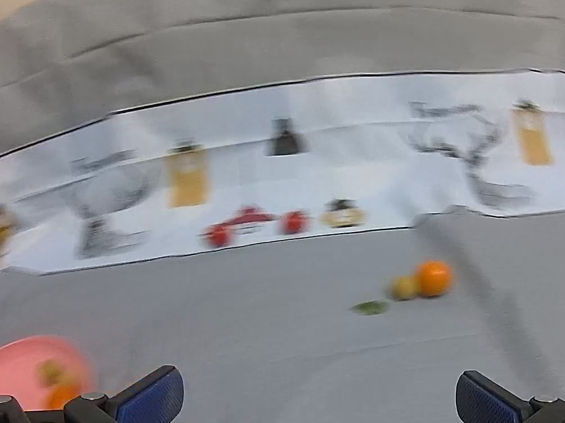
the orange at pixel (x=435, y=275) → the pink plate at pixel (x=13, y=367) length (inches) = 19.1
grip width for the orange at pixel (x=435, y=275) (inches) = 1.6
